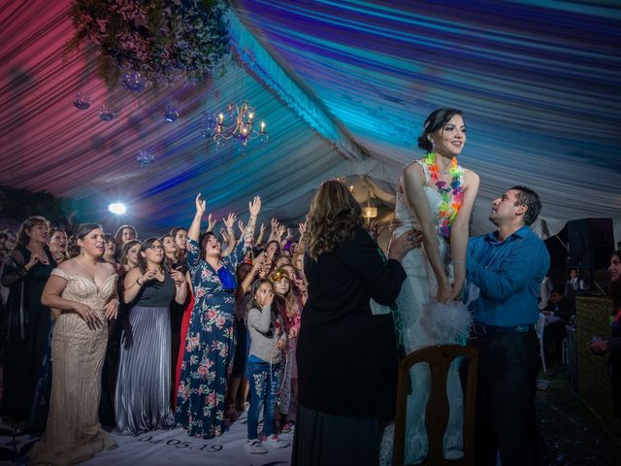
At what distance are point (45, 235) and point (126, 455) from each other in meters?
2.10

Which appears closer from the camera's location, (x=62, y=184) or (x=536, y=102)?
(x=536, y=102)

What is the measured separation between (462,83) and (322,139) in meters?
4.36

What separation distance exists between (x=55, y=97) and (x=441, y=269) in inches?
174

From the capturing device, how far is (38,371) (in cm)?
372

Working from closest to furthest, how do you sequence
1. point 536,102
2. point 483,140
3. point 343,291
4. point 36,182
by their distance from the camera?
1. point 343,291
2. point 536,102
3. point 483,140
4. point 36,182

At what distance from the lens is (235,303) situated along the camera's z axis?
4.12 metres

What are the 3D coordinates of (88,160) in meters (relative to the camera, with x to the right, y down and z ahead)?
(-3.00, -0.98, 5.90)

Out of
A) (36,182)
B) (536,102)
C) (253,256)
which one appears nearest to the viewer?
(536,102)

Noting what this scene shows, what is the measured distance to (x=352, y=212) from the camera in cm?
184

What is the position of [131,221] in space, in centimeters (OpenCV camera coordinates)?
(-332, -21, 809)

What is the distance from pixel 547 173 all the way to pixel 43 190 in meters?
6.88

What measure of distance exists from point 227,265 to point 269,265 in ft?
2.60

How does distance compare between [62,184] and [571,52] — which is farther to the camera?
[62,184]

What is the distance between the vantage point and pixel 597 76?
101 inches

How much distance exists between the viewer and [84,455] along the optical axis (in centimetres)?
296

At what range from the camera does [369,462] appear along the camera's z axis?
1698 mm

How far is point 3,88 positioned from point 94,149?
1555 mm

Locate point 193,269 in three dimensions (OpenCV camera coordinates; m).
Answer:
(-1.02, 0.32, 3.81)

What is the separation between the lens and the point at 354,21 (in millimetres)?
3043

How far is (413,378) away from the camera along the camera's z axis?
1.91 meters

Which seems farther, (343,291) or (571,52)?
(571,52)

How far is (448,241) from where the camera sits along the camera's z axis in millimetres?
2041
